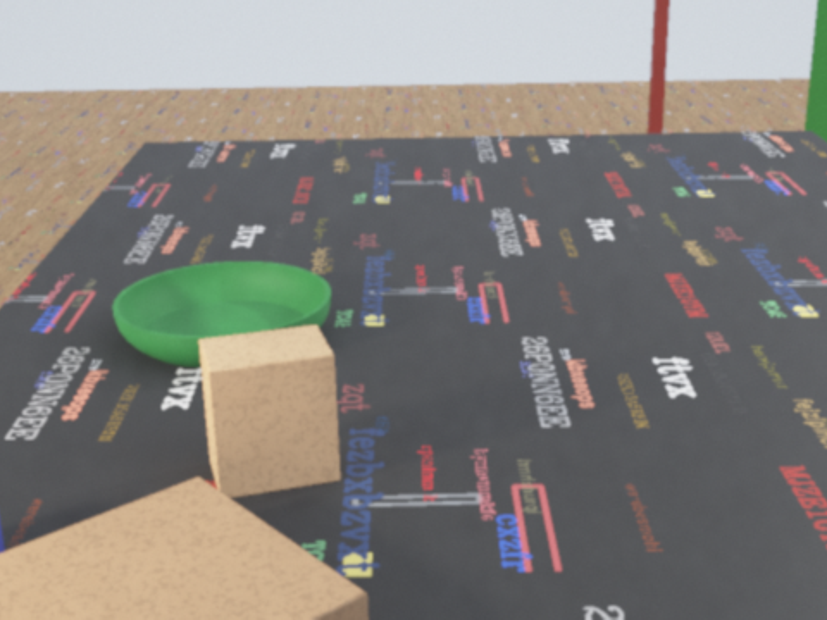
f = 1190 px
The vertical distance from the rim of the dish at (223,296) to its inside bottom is 2.4cm.
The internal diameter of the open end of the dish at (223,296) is 13.5cm.
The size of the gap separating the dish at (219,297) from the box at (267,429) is 10.4cm.
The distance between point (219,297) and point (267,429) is 27.6cm.
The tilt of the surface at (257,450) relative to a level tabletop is 90°.
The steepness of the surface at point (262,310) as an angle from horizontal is 1°.
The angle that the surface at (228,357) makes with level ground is 0°.
